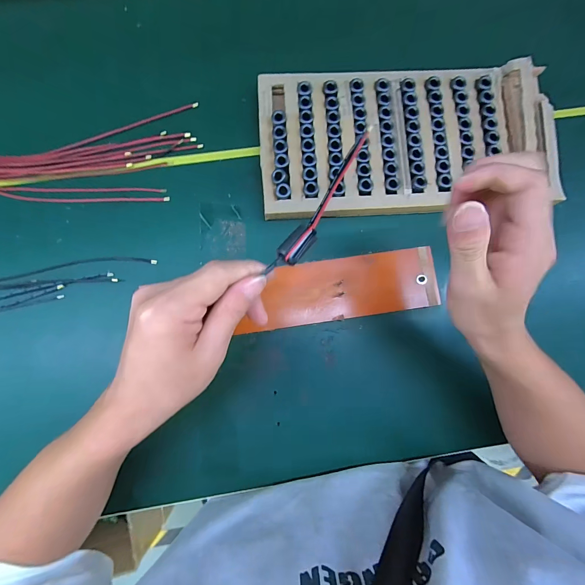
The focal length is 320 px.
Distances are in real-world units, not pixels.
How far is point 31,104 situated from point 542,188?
2.345ft

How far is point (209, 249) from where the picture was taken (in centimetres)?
38.3

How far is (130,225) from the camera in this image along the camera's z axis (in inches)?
15.30

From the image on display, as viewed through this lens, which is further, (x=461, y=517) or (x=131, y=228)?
(x=131, y=228)

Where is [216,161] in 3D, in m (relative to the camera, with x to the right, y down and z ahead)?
(-0.093, -0.161, 0.391)

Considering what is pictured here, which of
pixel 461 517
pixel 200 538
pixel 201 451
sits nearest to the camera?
pixel 461 517

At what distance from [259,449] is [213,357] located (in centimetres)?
19.1

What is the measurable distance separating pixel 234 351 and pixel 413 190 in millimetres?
280

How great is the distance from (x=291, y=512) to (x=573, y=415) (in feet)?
0.868

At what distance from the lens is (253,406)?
36.5 centimetres

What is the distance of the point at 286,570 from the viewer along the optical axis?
8.53 inches

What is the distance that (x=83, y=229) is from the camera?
0.383 metres

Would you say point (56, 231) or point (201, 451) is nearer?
point (201, 451)

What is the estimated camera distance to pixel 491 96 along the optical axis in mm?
383

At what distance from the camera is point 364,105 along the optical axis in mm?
381

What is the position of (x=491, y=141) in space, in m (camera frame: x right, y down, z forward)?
(0.237, -0.180, 0.379)

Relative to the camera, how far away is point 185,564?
24.6 cm

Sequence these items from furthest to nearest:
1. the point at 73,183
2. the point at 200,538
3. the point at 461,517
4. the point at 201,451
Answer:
the point at 73,183 > the point at 201,451 > the point at 200,538 > the point at 461,517

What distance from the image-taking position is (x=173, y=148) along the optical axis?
0.393 m

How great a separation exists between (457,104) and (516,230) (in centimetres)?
27.4

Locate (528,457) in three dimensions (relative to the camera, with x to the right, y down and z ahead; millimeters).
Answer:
(236, 164, 317)

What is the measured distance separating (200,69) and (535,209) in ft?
1.447

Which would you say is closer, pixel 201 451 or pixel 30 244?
pixel 201 451
